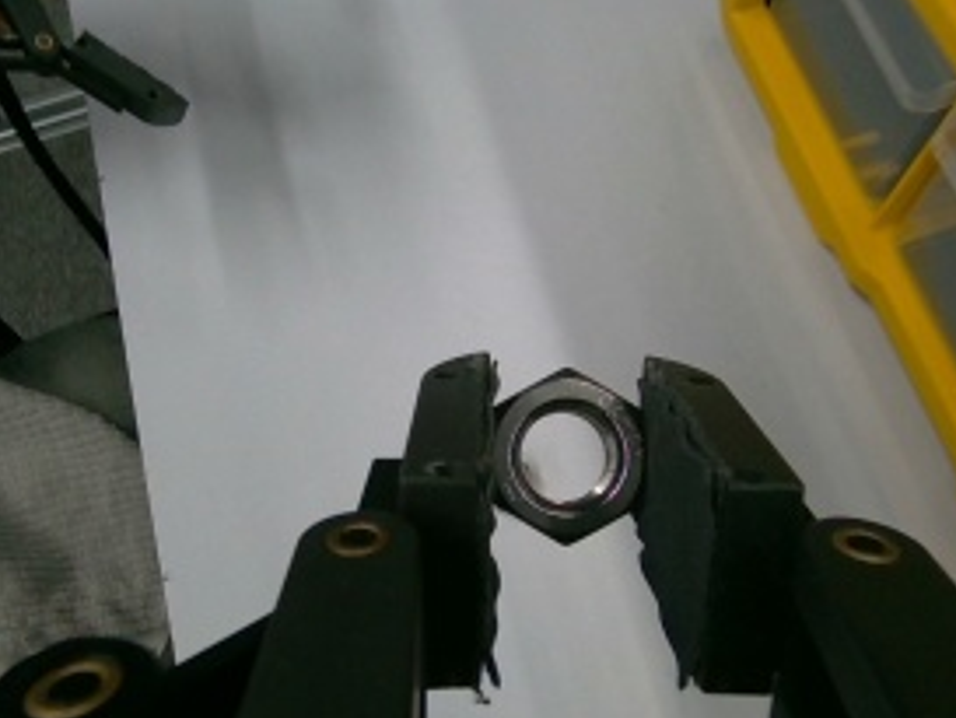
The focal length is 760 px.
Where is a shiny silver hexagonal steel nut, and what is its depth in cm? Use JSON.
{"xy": [565, 394], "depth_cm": 10.0}
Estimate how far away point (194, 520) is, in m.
0.315
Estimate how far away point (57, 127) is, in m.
1.179
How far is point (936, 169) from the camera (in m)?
0.258
